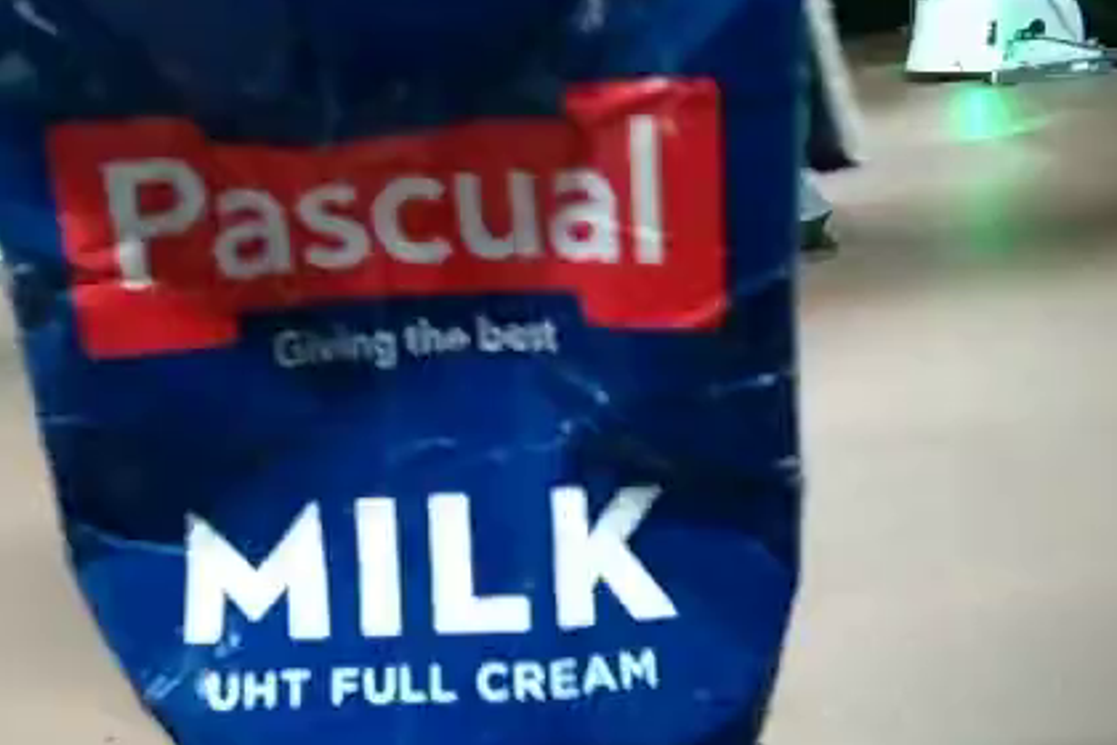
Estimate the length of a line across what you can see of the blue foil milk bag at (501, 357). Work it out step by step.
Real size ≈ 5.8 cm
Edge pixels: (37, 404), (794, 328)
Size in the image = √((794 - 37)² + (404 - 328)²) = 761 px
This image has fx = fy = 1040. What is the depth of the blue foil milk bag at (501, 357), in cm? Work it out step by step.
Distance from the camera = focal length · real size / size in the image = 1040 · 5.8 / 761 = 7.9 cm
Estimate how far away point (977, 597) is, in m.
0.294
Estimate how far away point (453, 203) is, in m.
0.077
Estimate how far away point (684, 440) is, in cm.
8.0
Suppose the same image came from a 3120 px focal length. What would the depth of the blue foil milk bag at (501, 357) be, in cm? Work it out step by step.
Distance from the camera = focal length · real size / size in the image = 3120 · 5.8 / 761 = 23.8 cm
